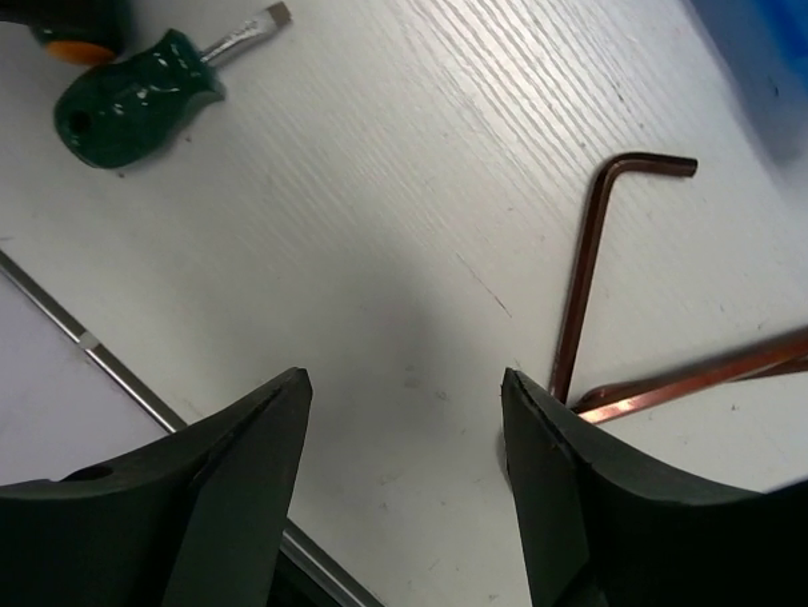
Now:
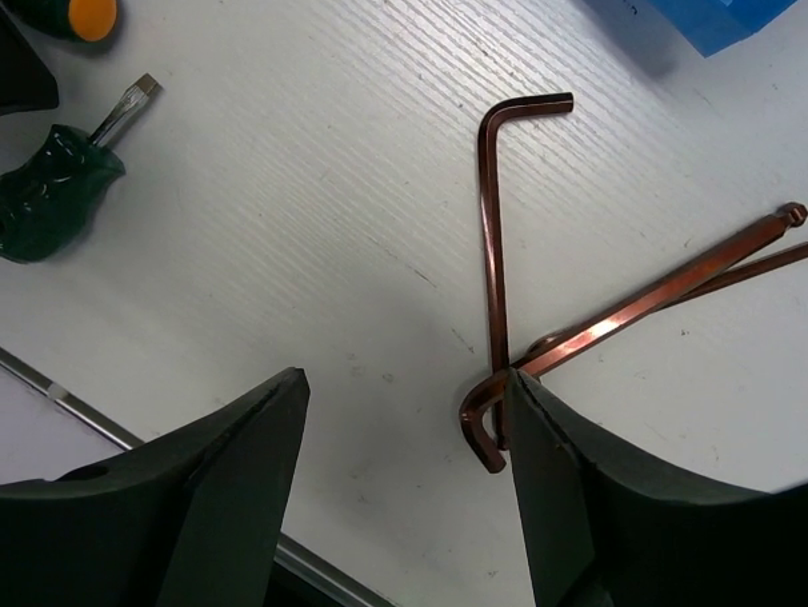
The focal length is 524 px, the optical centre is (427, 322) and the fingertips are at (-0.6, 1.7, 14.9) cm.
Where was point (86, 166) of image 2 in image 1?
[193, 82]
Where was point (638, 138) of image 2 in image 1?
[744, 216]
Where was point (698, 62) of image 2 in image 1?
out of view
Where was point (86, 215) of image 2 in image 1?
[168, 133]
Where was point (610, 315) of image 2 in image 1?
[670, 379]
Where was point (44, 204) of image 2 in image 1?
[139, 111]
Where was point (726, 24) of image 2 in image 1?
out of view
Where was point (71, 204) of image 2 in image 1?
[164, 119]
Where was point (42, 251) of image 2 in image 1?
[117, 160]
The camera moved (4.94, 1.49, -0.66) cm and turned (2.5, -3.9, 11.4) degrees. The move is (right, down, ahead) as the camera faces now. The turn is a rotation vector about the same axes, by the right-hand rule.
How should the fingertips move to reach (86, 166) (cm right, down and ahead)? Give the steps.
Same point in image 1: (193, 82)
Lens distortion: small
Without the rotation = (193, 82) rotated by (-2.5, 3.9, -11.4) degrees = (200, 160)
Parallax in x = 200 - 86 = 114 px
Pixels from centre = 200 - 427 = -227 px
Depth = (focal length * move right - pixels from centre * move ahead) / parallax = (524 * 4.94 - (-227) * (-0.66)) / 114 = (2588.56 - 149.82) / 114 = 2438.74 / 114 = 21.4 cm
Right of the camera ~ -14.1 cm
Down from the camera ~ -6.5 cm
Offset = (right, down, depth) - fingertips = (-14.1, -6.5, 21.4) - (-0.6, 1.7, 14.9) = (-13.5, -8.2, 6.5) cm
Is that point where the fingertips would close? no
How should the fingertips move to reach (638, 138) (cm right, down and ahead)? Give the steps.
Same point in image 1: (744, 216)
Lens distortion: small
Without the rotation = (744, 216) rotated by (-2.5, 3.9, -11.4) degrees = (764, 170)
Parallax in x = 764 - 638 = 126 px
Pixels from centre = 764 - 427 = 337 px
Depth = (focal length * move right - pixels from centre * move ahead) / parallax = (524 * 4.94 - 337 * (-0.66)) / 126 = (2588.56 - (-222.42)) / 126 = 2810.98 / 126 = 22.3 cm
Right of the camera = (x - centre x) * depth / focal length = (638 - 427) * 22.3 / 524 = 9.0 cm
Down from the camera = (y - centre y) * depth / focal length = (138 - 322) * 22.3 / 524 = -7.8 cm
Offset = (right, down, depth) - fingertips = (9.0, -7.8, 22.3) - (-0.6, 1.7, 14.9) = (9.6, -9.5, 7.4) cm
Is that point where the fingertips would close? no
